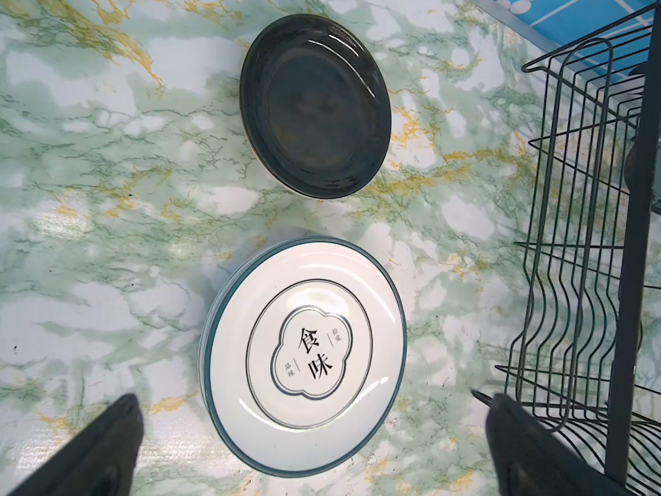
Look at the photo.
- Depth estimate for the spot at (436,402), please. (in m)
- 0.424 metres
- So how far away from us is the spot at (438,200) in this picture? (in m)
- 0.413 metres
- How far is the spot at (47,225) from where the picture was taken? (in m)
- 0.243 metres
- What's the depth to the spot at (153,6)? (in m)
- 0.263 metres
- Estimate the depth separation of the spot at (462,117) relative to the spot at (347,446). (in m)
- 0.099 metres
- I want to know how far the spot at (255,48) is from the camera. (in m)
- 0.263 metres
